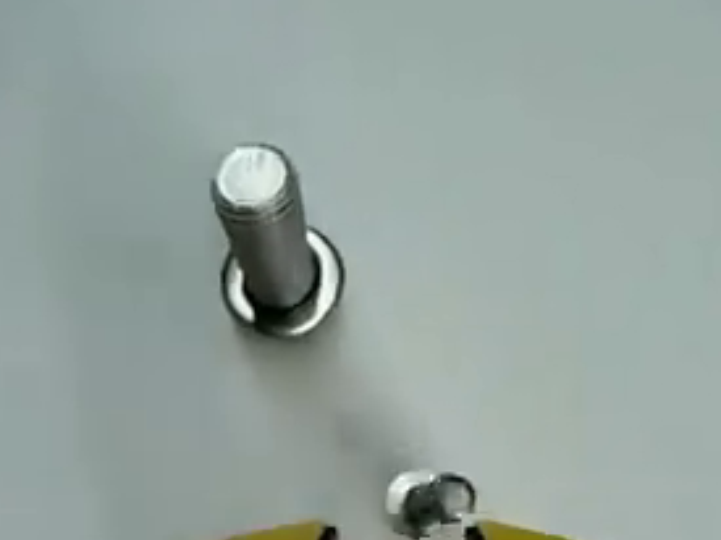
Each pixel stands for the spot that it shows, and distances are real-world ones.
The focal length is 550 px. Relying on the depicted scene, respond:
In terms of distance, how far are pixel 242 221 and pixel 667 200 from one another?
0.171 metres

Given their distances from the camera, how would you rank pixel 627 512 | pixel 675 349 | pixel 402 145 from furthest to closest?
1. pixel 402 145
2. pixel 675 349
3. pixel 627 512

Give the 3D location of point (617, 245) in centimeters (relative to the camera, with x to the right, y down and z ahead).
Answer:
(9.6, -1.0, 19.2)

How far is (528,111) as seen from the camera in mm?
219

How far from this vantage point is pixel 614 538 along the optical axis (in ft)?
0.481

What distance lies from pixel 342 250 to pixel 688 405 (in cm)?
13.3

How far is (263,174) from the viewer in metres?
0.120

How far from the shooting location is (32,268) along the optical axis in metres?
0.186

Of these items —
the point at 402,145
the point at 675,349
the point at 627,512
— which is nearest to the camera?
the point at 627,512

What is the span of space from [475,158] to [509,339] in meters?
0.073

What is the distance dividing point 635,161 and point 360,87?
0.119 metres

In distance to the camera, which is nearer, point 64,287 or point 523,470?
point 523,470

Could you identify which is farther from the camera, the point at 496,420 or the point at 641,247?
the point at 641,247

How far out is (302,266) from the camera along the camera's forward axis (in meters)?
0.150

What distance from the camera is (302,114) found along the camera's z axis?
0.709 feet

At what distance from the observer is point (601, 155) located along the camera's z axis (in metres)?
0.210

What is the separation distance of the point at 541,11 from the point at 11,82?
27.1 centimetres

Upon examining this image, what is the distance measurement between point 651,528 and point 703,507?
0.074 feet

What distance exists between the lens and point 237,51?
233 millimetres

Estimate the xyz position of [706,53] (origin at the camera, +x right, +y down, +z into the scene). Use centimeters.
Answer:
(18.9, -12.1, 24.6)

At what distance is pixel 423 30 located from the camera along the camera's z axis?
0.786 feet

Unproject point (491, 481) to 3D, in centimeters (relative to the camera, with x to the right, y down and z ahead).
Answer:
(3.9, 6.4, 15.6)

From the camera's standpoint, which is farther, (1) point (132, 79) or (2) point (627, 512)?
(1) point (132, 79)
